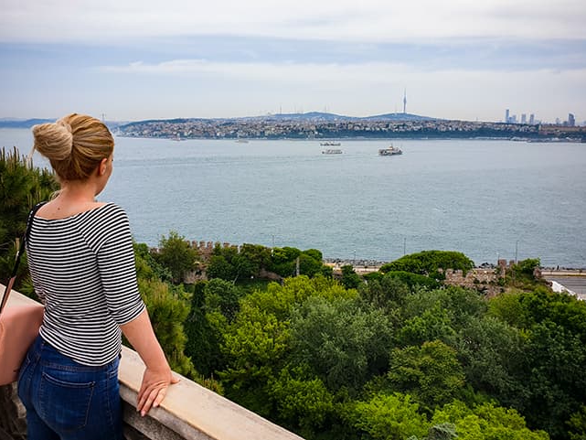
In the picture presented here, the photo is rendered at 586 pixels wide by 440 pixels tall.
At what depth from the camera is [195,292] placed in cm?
1735

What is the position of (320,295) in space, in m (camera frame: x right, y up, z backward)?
(0.95, -2.61, -19.08)

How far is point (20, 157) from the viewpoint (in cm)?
570

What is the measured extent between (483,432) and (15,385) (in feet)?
33.6

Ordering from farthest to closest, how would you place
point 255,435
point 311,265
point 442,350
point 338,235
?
point 338,235, point 311,265, point 442,350, point 255,435

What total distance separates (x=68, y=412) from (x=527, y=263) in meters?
35.5

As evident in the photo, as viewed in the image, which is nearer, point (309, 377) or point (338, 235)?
point (309, 377)

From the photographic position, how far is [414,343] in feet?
49.1

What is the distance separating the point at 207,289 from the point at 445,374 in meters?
11.1

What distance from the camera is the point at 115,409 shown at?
1.60 meters

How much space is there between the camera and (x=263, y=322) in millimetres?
16737

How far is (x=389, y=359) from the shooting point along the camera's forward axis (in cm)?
1486

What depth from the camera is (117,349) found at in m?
1.55

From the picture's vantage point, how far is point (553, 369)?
48.3 feet

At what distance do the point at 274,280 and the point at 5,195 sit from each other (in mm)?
30505

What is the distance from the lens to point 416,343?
48.9 feet

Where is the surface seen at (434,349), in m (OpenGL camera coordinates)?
(3.53, -3.23, -13.63)

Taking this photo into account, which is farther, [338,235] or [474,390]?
[338,235]

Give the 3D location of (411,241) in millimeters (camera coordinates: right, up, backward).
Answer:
(11744, -2173, -54114)

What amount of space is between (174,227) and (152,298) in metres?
55.4

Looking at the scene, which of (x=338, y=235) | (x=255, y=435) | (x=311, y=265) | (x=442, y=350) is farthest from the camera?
(x=338, y=235)

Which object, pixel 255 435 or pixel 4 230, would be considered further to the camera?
pixel 4 230

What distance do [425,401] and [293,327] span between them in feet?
14.4
